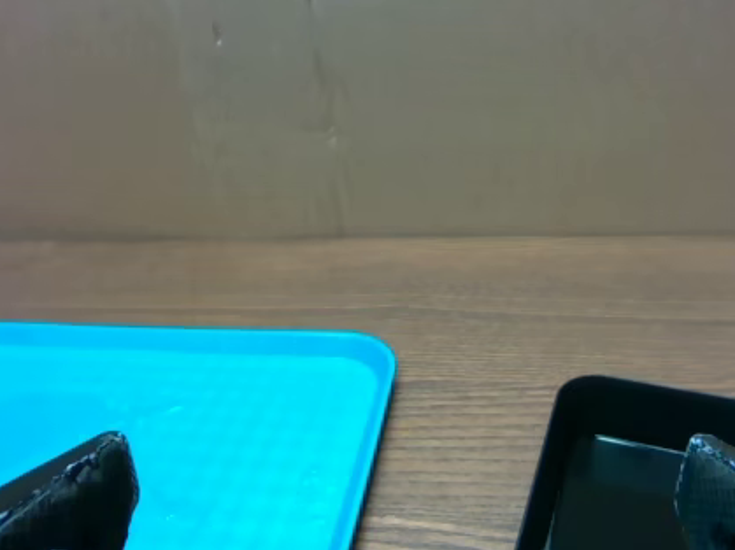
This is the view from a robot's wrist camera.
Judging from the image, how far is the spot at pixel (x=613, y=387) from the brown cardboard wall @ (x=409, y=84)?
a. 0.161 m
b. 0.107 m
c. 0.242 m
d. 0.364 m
d

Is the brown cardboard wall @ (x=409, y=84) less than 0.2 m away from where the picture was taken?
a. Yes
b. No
b

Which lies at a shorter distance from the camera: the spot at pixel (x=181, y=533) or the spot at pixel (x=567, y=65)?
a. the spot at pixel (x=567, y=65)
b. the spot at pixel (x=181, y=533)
b

